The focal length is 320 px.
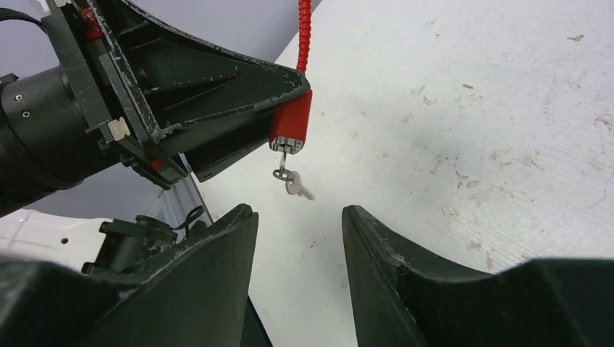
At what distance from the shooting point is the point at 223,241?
9.7 cm

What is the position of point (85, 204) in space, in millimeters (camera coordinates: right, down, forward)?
(-430, 61, 611)

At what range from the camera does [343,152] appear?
39.9 cm

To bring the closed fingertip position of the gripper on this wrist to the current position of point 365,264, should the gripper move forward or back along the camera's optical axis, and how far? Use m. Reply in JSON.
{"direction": "back", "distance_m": 0.050}

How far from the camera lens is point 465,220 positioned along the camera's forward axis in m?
0.270

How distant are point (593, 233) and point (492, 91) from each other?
15.4 cm

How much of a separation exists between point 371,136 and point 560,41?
0.648ft

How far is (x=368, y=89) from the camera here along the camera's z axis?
0.420 metres

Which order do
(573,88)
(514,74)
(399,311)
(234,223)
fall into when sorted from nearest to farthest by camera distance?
(399,311)
(234,223)
(573,88)
(514,74)

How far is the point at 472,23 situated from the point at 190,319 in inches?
16.47

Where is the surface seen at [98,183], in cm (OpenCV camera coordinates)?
(-40.1, 2.1, 60.6)

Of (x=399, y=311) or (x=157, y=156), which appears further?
(x=157, y=156)

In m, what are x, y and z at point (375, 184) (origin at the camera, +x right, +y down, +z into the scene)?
(0.078, 0.013, 0.347)

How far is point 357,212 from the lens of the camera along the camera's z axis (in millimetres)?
130

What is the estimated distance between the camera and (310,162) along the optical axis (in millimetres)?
431

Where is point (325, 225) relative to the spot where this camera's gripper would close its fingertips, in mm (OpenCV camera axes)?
(27, 43, 217)

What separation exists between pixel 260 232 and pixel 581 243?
33.5cm

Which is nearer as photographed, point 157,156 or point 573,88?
point 157,156

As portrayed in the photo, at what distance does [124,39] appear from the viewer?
15.1 cm

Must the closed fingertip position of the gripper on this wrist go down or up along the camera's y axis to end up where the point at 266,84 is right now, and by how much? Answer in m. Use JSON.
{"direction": "up", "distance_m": 0.063}

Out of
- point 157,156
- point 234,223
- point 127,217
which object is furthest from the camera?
point 127,217

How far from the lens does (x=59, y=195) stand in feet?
1.903

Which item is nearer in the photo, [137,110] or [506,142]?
[137,110]

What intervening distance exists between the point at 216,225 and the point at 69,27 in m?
0.119

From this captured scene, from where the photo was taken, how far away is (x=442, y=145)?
316 millimetres

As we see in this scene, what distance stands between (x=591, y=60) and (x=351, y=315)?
30.7 cm

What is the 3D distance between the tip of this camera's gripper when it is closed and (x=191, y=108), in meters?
0.072
